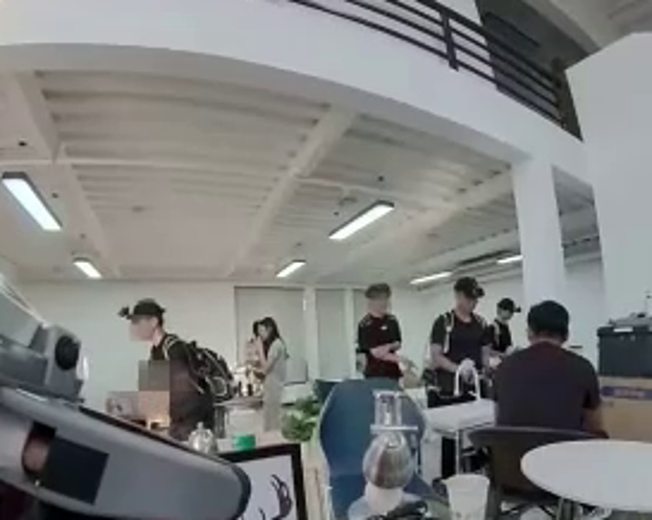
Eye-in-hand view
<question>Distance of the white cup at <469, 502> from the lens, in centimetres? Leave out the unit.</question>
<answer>46</answer>
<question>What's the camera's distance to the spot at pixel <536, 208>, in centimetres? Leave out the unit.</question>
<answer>254</answer>
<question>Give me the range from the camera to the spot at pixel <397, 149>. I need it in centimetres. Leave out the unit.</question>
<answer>310</answer>
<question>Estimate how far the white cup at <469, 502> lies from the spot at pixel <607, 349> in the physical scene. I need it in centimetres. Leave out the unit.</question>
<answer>223</answer>
